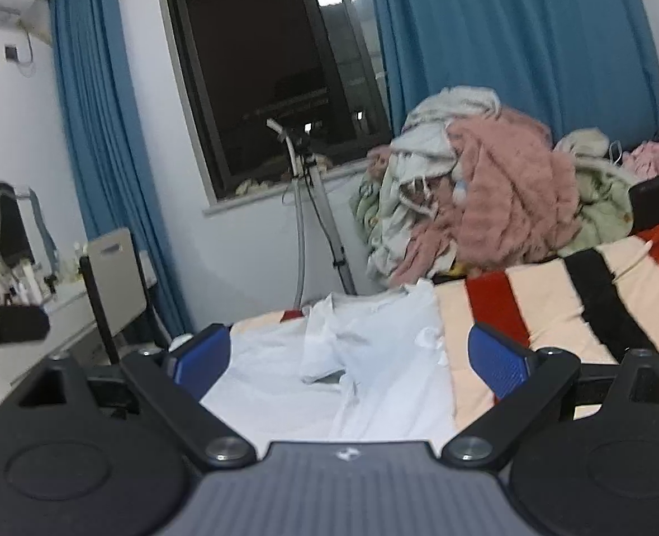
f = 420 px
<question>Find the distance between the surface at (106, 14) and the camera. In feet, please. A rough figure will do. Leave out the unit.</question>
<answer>6</answer>
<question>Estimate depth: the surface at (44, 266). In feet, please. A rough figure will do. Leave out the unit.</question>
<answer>5</answer>
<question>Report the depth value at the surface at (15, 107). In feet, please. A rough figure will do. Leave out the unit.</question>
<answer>5</answer>
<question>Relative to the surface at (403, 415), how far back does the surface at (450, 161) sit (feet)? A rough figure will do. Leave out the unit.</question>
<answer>3</answer>
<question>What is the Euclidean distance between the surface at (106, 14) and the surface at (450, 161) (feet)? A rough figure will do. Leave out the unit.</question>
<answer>6</answer>
